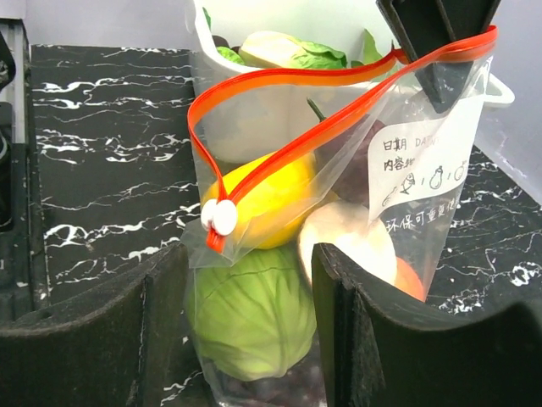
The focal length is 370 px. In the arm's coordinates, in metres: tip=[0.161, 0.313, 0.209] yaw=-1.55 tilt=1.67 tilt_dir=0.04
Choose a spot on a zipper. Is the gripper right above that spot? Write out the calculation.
Zipper: pixel (467, 50)
Where the gripper would land: (196, 405)
Error right in the picture ≈ 0.094 m
Error up in the picture ≈ 0.086 m
Picture right, in the arm's axes = (cos(yaw), sin(yaw)) = (cos(-1.55), sin(-1.55)) = (0.021, -1.000)
Picture up, in the arm's axes = (-sin(yaw), cos(yaw)) = (1.000, 0.021)
Move = error right × picture right + error up × picture up = 0.094 × (0.021, -1.000) + 0.086 × (1.000, 0.021) = (0.088, -0.092) m
Goal = tip + move = (0.161, 0.313) + (0.088, -0.092) = (0.249, 0.221) m
Distance to move = √(0.088² + (-0.092)²) = 0.127 m
Lined up (within 0.02 m)? 0.127 ≥ 0.02, so no
